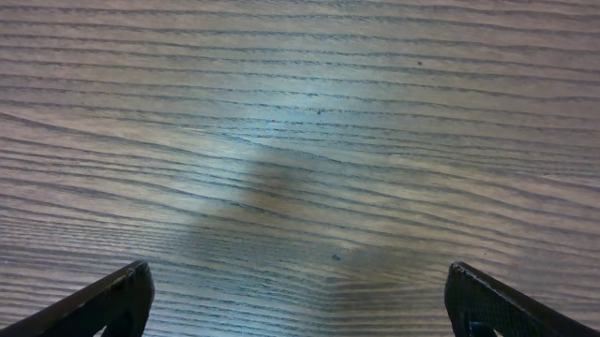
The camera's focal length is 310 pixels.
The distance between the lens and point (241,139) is 16.8 centimeters.
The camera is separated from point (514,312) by 6.6 centimeters.
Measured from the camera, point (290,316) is 16.9 centimeters away.
